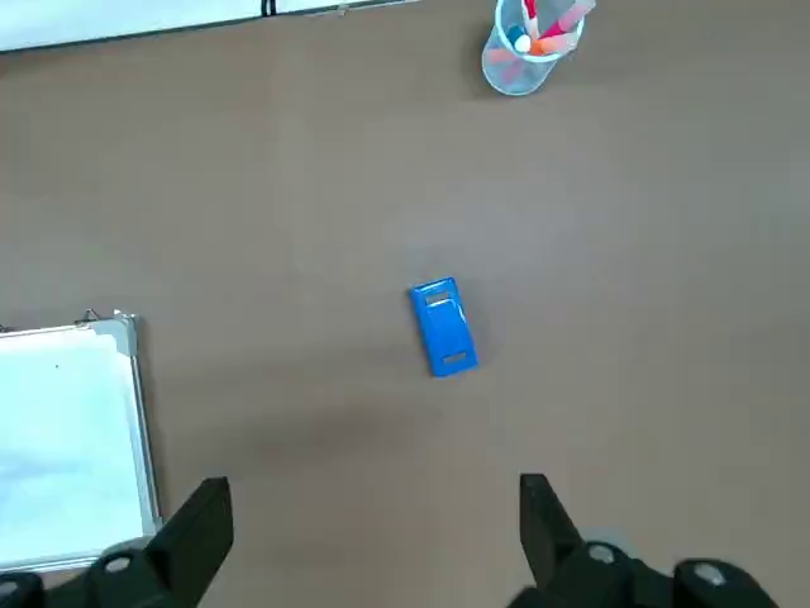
[INFO] the blue eraser at 437,300 vertical misalignment, end effector frame: 0.5 in up.
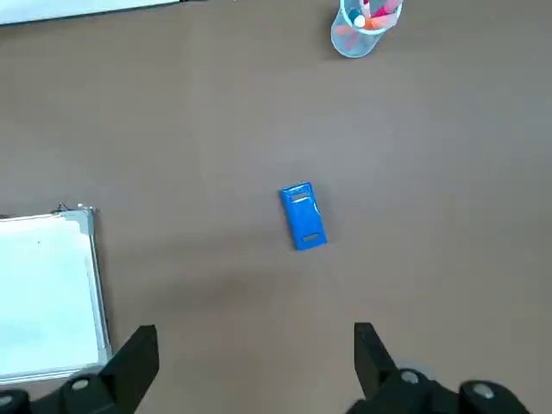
[INFO] the small blue block eraser vertical misalignment, end effector frame: 1.0 in up.
